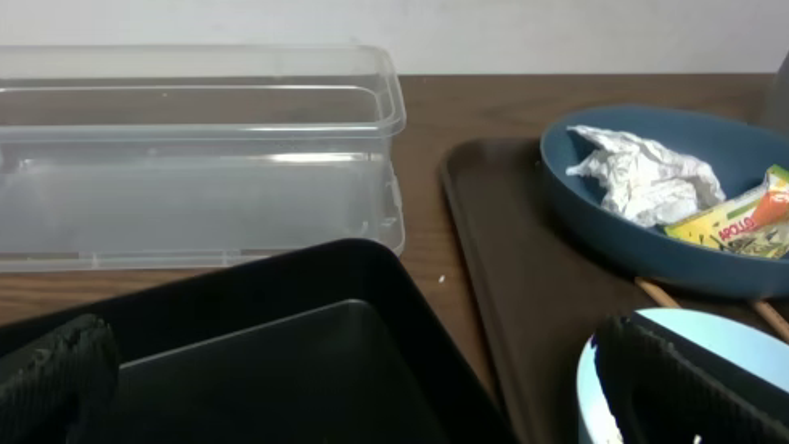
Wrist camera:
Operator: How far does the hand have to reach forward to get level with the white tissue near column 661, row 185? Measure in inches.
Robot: 9.7 inches in the pointing direction.
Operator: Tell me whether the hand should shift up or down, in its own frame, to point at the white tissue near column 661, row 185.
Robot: In the gripper's own frame, pointing straight at the white tissue near column 661, row 185 requires the gripper to move down.
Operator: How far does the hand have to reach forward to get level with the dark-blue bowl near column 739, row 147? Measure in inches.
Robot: 11.4 inches in the pointing direction.
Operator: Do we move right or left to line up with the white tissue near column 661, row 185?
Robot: Confirmed: right.
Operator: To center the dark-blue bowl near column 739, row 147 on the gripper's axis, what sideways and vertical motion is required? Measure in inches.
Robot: Move the gripper 11.7 inches to the right and 3.8 inches down.
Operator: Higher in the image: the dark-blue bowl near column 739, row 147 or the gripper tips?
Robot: In the image, the dark-blue bowl near column 739, row 147 appears higher than the gripper tips.
